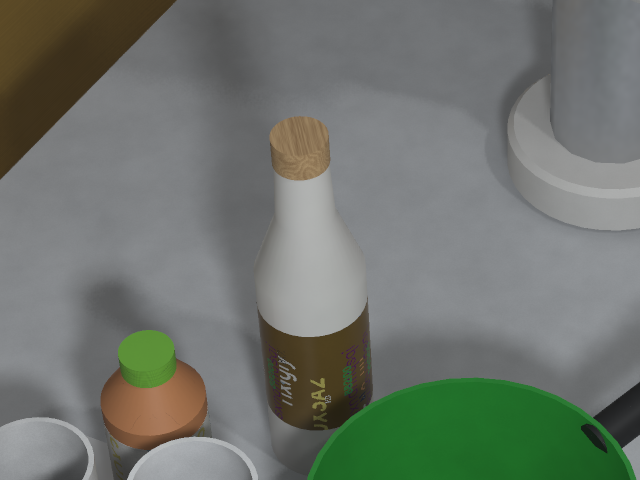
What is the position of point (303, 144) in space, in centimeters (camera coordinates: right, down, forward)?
(-0.8, -4.8, 116.8)

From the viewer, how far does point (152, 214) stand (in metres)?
1.475

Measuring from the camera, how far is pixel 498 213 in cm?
145.9

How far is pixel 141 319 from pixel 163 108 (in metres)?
0.195

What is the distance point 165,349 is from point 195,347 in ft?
0.534

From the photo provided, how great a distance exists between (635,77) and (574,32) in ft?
0.155

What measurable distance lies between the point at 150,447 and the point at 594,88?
14.25 inches

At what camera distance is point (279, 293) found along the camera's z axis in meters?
1.218

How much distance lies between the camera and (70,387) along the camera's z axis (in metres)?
1.372

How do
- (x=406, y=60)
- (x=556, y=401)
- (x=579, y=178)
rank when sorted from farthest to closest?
1. (x=406, y=60)
2. (x=579, y=178)
3. (x=556, y=401)

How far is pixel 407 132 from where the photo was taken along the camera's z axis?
1.518 metres

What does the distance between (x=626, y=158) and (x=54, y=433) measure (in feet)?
1.343

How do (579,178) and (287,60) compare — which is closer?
(579,178)

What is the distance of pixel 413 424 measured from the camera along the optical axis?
124.2 cm

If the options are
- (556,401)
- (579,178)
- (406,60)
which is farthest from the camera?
(406,60)

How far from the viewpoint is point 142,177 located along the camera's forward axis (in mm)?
1501

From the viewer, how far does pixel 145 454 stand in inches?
47.74

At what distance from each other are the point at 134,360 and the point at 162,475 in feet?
0.206

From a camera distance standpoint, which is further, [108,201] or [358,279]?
[108,201]

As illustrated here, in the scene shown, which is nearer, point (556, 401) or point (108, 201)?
point (556, 401)

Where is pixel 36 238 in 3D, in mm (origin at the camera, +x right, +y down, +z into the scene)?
(-179, -1, 1465)

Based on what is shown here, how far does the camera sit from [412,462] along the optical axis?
49.68 inches

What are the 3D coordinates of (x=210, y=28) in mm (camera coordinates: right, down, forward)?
(-76, -146, 1607)
